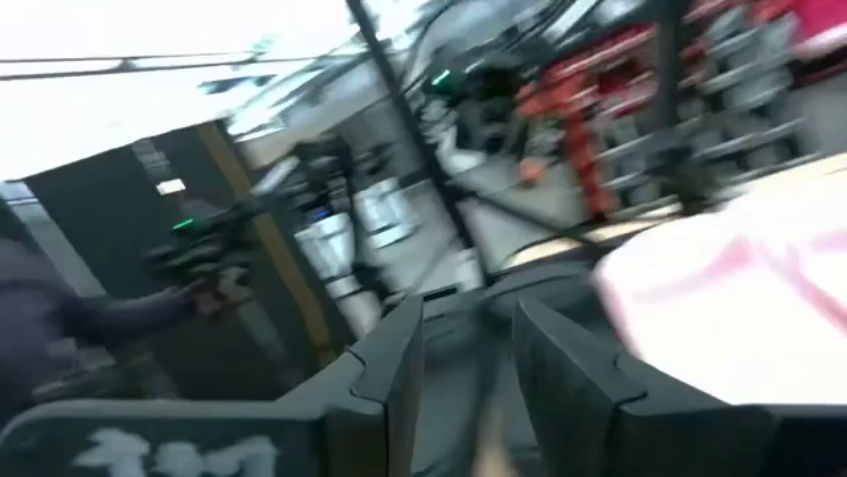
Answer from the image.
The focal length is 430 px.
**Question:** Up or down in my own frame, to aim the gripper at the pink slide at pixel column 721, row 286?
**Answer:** down

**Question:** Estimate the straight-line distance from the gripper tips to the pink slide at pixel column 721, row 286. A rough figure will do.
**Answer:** 221 millimetres

